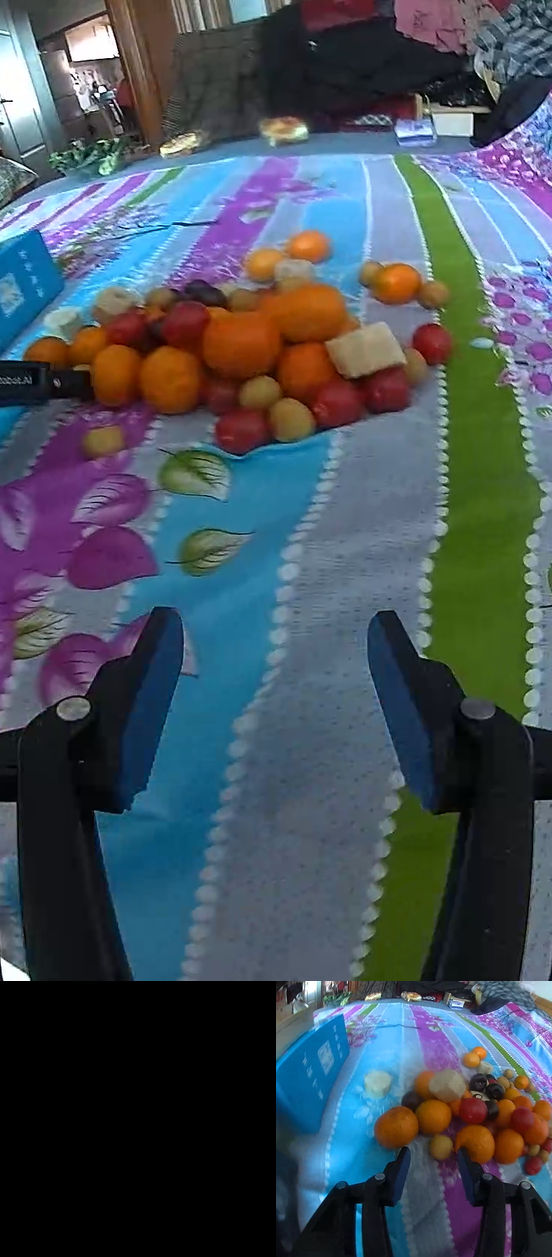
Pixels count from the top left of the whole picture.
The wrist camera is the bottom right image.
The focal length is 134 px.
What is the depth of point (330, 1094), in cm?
13.6
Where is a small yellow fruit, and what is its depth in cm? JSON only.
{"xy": [441, 1146], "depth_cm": 12.3}
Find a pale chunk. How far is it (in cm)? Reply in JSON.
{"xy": [377, 1083], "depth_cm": 13.9}
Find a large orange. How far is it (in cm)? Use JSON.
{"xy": [396, 1130], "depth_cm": 10.2}
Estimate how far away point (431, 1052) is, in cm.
23.5
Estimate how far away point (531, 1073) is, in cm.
31.9
